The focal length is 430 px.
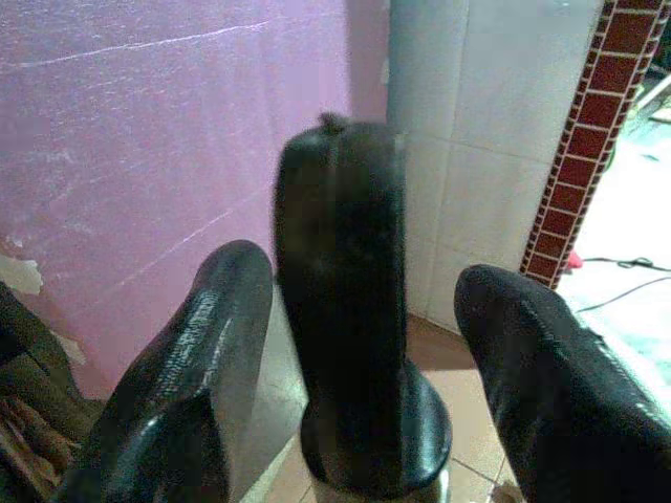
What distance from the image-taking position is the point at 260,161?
1.567 ft

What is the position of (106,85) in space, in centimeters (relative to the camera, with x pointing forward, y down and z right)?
(31.3, -12.2, -17.2)

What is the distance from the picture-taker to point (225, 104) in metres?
0.411

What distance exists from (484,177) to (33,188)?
0.696 m

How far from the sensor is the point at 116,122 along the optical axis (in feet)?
1.074

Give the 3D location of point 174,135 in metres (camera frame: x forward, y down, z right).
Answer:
(0.373, -0.101, -0.144)

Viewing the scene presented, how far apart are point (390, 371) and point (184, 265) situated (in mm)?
392

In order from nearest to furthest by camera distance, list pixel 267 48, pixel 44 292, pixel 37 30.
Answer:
pixel 37 30, pixel 44 292, pixel 267 48

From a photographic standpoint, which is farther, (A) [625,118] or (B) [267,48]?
(A) [625,118]

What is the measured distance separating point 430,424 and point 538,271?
32.08 inches

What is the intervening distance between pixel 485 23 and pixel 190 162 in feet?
1.725

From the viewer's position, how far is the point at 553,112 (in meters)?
0.666

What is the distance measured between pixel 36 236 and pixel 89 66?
12.6 centimetres

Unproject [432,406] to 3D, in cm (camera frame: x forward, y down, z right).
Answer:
(8.6, 3.1, 1.9)

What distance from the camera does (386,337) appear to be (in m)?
0.069

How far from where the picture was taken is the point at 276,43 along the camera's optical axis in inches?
17.56

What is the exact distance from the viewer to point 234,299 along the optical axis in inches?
3.01

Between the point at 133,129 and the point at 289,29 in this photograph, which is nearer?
the point at 133,129

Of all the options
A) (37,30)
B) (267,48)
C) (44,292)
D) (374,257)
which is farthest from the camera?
(267,48)

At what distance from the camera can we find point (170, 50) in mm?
348

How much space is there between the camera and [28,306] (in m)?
0.337

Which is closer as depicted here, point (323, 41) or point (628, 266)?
point (323, 41)

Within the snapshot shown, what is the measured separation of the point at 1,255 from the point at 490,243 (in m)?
0.772
